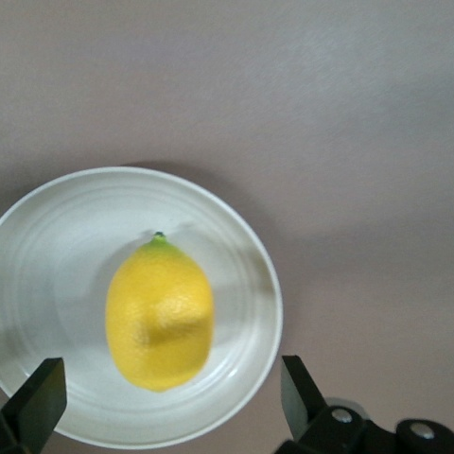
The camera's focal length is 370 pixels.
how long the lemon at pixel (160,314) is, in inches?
3.6
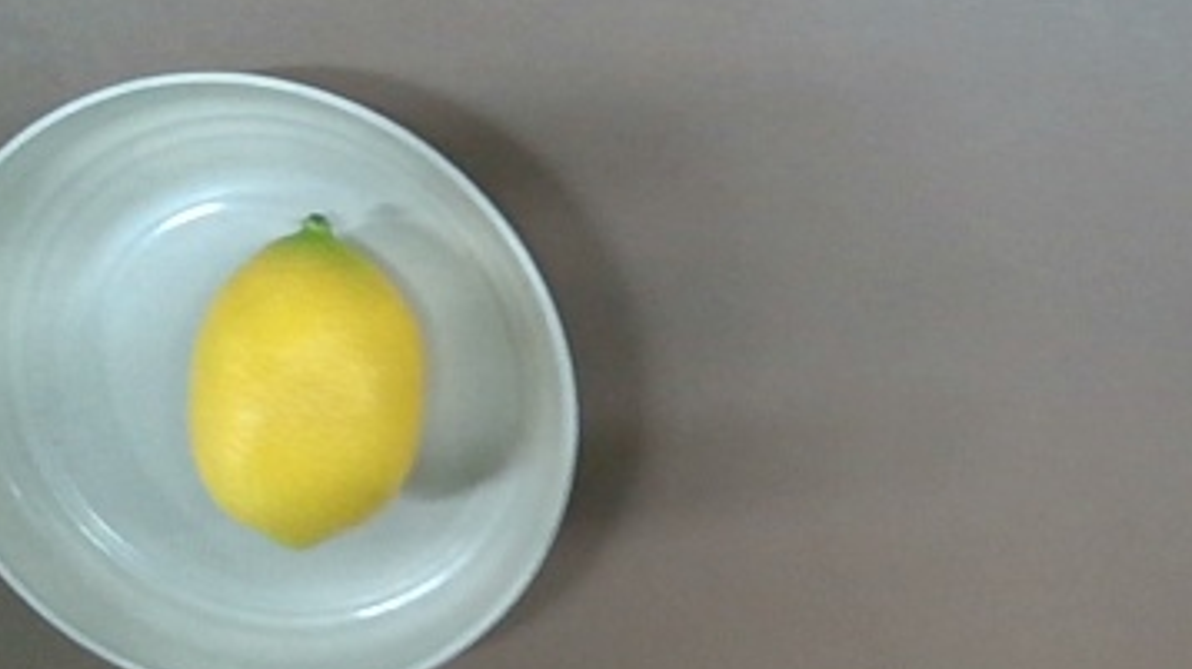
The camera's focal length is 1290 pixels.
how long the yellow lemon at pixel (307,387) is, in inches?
3.5
